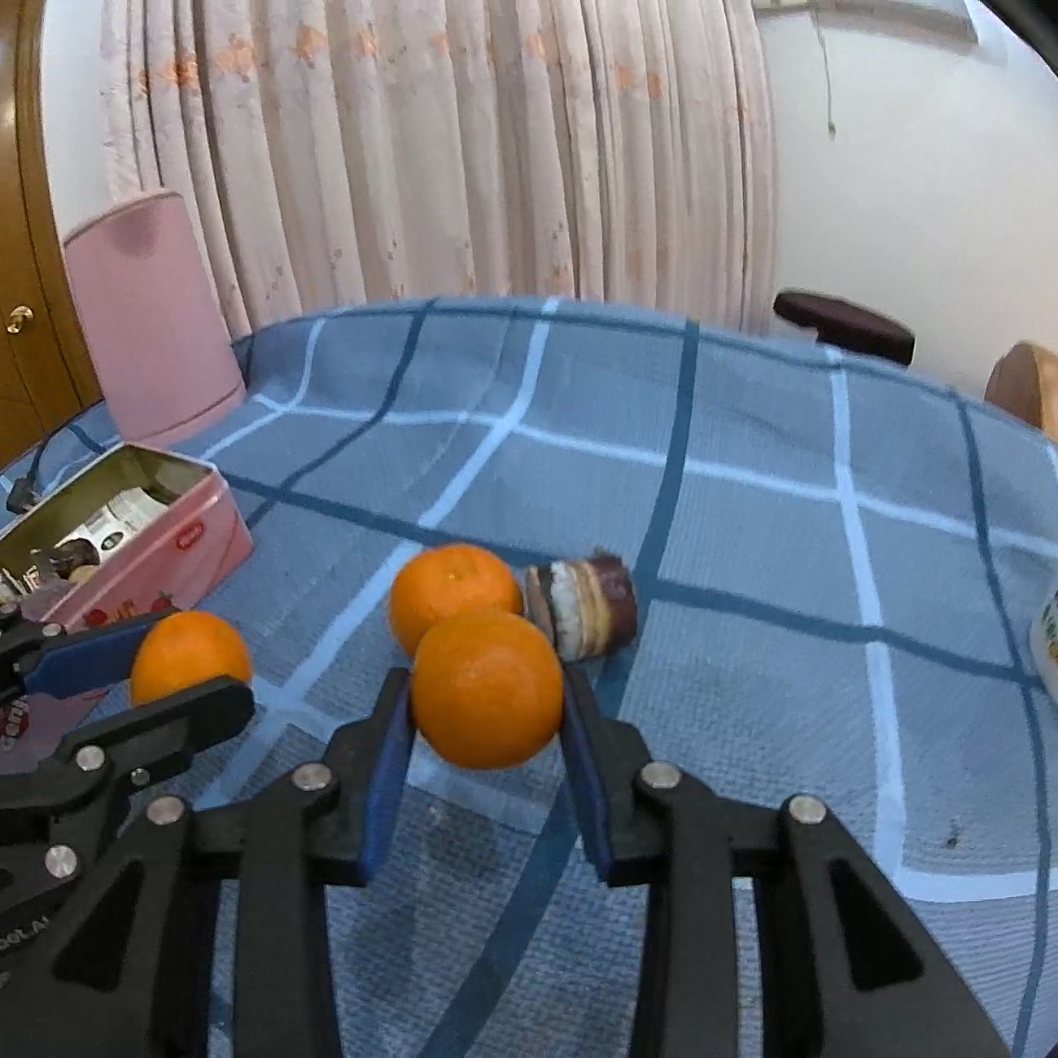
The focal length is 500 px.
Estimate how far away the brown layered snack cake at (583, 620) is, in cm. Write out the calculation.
Actual size ≈ 3.2 cm
Endpoints: (572, 560), (591, 656)
Size in pixels = √((591 − 572)² + (656 − 560)²) = 98 px
Distance from the camera = focal length × actual size / size in pixels = 500 × 3.2 / 98 = 16.3 cm
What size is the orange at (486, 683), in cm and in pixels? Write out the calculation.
Actual size ≈ 3.6 cm
Endpoints: (486, 610), (486, 768)
Size in pixels = 768 − 610 = 158 px
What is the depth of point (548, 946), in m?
0.10
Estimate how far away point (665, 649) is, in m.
0.17
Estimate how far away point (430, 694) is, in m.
0.11
